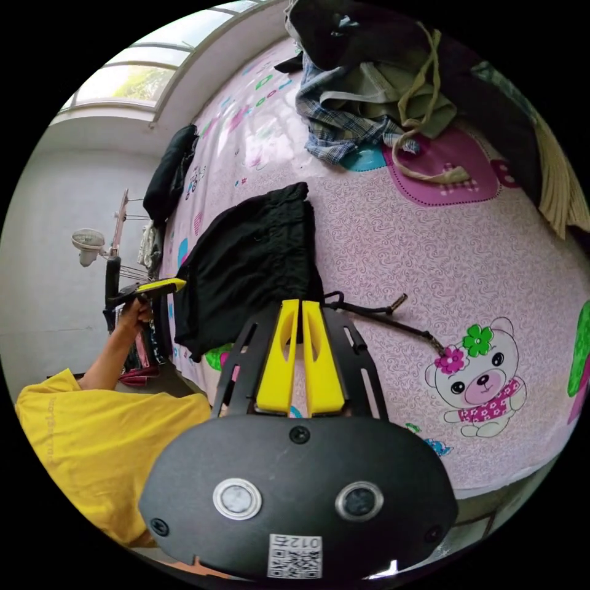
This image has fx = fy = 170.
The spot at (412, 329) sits 13.3 cm from the camera.
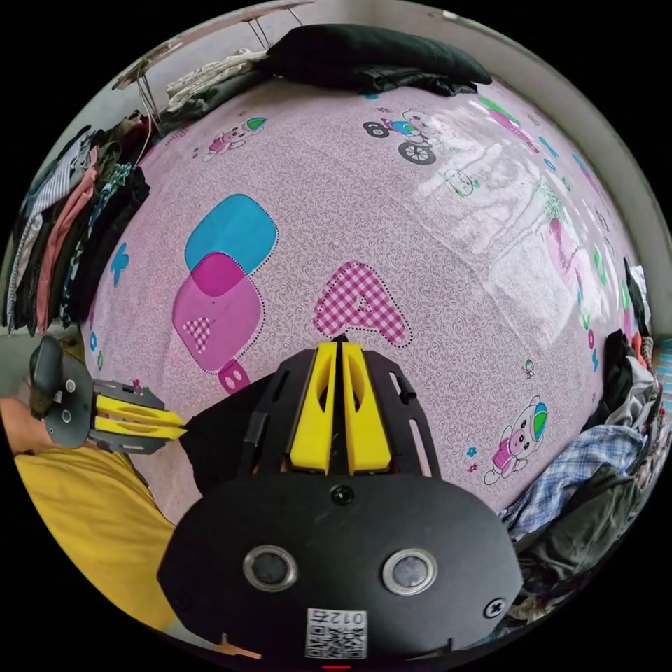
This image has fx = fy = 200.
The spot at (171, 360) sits 19.4 cm from the camera.
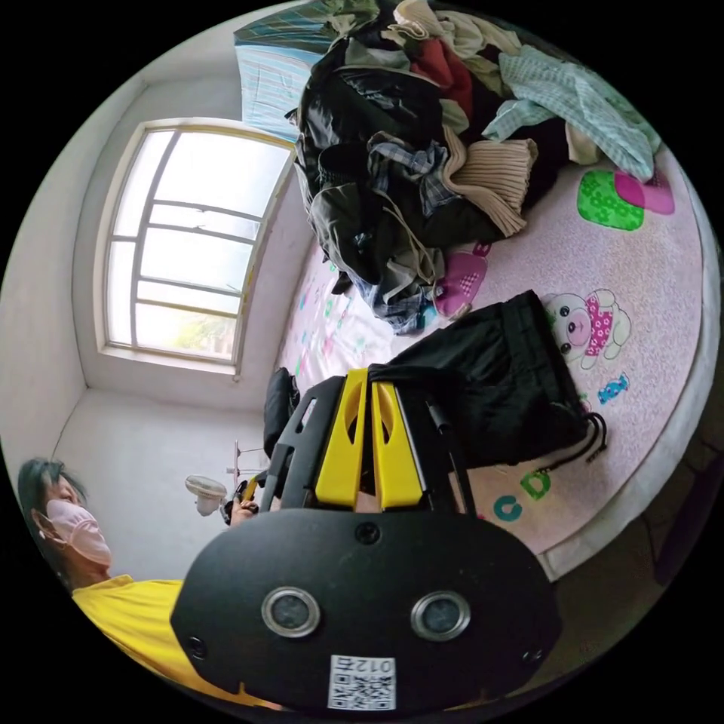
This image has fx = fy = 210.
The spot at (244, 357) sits 184.0 cm from the camera.
